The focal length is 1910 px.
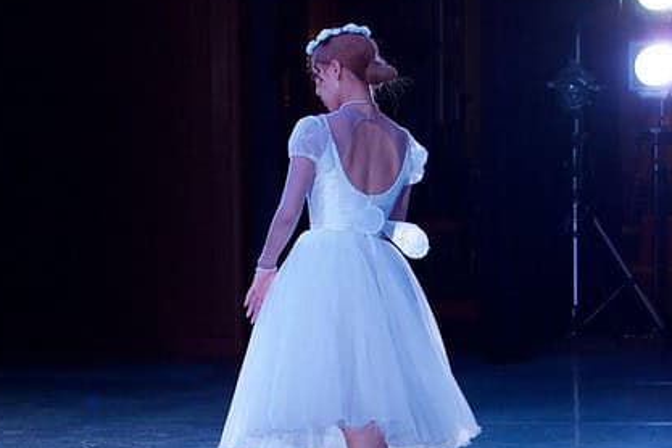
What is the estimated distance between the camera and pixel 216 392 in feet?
29.1

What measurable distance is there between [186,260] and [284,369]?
5.42 metres

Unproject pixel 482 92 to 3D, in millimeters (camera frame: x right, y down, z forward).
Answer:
(782, -699, 10239)

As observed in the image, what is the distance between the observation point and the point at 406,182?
16.5ft

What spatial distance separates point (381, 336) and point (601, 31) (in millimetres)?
9171

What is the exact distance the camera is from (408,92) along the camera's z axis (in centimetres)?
1294

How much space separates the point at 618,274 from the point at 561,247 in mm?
407

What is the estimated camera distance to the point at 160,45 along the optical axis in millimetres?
10199

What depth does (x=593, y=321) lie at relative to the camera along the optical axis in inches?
459

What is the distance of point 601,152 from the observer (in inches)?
495

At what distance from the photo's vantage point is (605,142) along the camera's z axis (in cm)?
1262

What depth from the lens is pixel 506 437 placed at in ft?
24.3

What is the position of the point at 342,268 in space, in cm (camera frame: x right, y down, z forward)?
(2, 11, 486)

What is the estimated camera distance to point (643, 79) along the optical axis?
1202 centimetres

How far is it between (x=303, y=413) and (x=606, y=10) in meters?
8.87

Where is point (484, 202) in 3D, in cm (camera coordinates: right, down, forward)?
(79, -12, 1023)

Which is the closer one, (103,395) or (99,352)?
(103,395)

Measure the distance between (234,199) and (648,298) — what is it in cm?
306

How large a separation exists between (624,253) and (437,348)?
8600 mm
